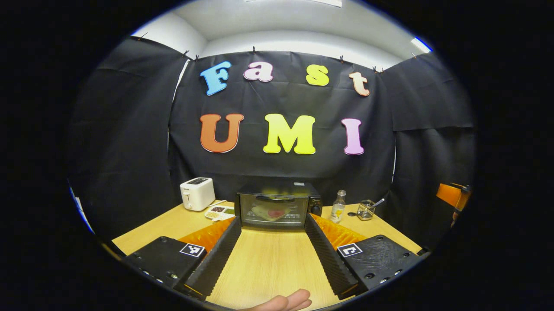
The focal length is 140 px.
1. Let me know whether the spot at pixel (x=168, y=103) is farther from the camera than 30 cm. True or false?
True
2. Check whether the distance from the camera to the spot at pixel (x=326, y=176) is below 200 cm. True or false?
True
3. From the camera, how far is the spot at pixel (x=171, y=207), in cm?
About 71.1 cm
